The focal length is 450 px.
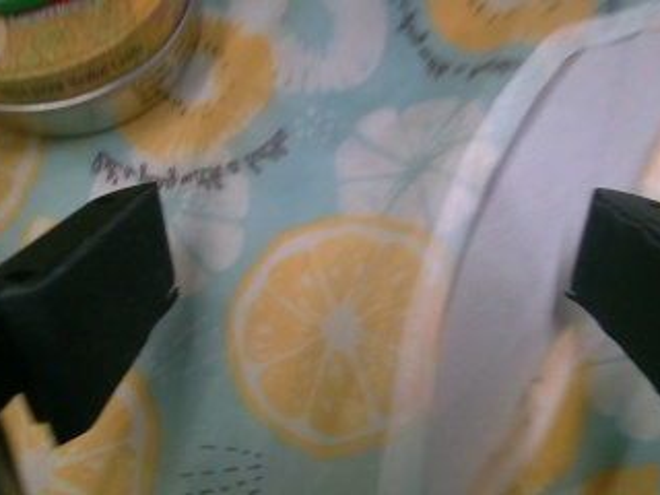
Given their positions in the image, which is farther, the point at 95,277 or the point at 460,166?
the point at 460,166

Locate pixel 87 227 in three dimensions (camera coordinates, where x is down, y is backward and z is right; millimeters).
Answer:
(-3, -71, -38)

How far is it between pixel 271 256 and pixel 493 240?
5.4 centimetres

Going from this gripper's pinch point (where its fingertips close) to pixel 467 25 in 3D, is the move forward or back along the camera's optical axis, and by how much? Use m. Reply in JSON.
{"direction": "forward", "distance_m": 0.018}

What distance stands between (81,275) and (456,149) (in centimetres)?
8.9

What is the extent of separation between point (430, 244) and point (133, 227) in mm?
63

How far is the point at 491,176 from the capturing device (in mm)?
113

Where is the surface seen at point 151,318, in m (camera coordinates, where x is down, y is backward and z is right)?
(0.013, -0.081, -0.032)

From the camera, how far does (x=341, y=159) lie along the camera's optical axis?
0.113m

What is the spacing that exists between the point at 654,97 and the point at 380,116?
78 millimetres

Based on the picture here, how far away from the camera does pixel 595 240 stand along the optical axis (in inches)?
3.19

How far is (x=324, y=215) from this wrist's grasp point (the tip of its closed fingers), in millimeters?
10

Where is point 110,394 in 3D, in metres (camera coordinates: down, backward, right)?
(0.023, -0.071, -0.035)

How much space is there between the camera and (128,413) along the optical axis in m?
0.095

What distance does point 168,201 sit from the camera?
109mm

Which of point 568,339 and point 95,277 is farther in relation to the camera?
point 568,339

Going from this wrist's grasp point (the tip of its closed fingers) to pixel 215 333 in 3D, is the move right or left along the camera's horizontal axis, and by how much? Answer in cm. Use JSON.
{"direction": "left", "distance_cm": 3.3}

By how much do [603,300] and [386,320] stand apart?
4.3 centimetres

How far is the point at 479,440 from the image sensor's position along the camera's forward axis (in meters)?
0.096

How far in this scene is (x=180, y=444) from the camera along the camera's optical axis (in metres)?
0.093

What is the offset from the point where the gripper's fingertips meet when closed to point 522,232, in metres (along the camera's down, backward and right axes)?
(0.001, -0.002, 0.040)

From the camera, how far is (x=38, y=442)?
93 millimetres

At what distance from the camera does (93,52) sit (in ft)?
0.313

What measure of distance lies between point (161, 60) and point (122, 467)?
91 millimetres
